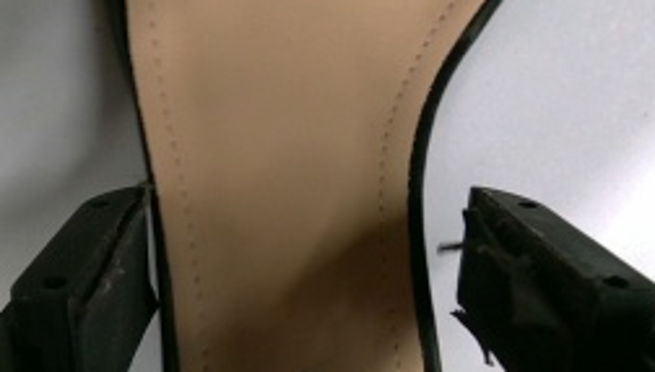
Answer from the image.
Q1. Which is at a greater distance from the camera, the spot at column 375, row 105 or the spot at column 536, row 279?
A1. the spot at column 375, row 105

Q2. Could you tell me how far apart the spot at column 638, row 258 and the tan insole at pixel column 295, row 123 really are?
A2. 0.106 meters

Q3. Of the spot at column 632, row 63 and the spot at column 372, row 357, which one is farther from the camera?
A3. the spot at column 632, row 63

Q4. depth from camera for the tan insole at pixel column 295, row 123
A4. 0.104 meters

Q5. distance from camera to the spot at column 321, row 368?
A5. 0.104 meters

